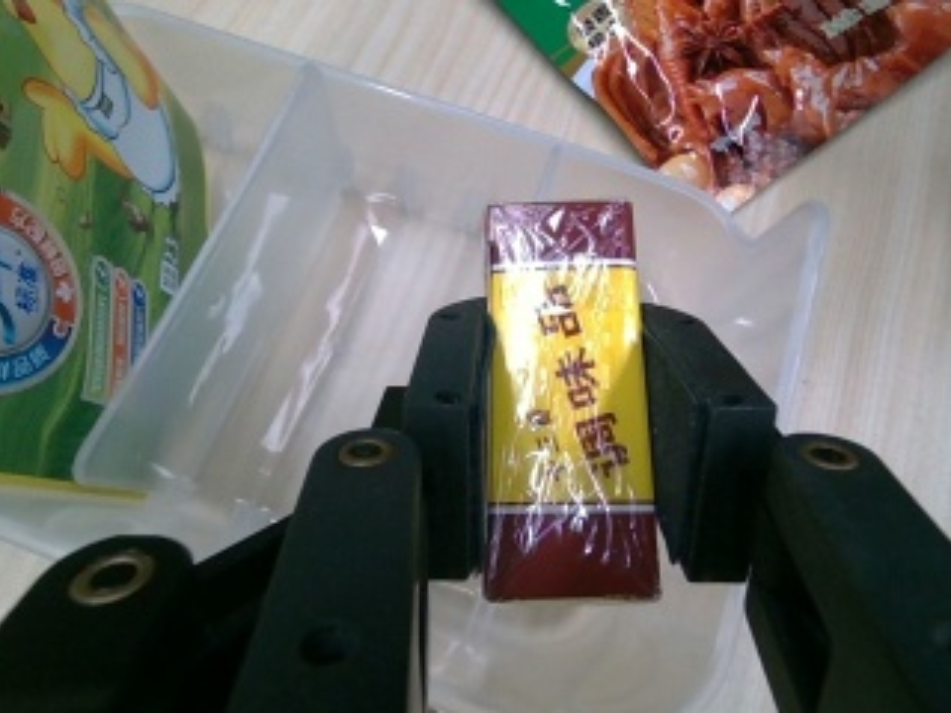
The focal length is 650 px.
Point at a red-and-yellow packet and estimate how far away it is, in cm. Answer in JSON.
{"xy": [572, 518], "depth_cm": 9.7}
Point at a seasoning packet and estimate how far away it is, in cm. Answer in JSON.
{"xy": [46, 191], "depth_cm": 14.4}
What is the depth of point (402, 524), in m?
0.064
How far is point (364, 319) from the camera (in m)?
0.227
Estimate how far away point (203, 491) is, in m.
0.206
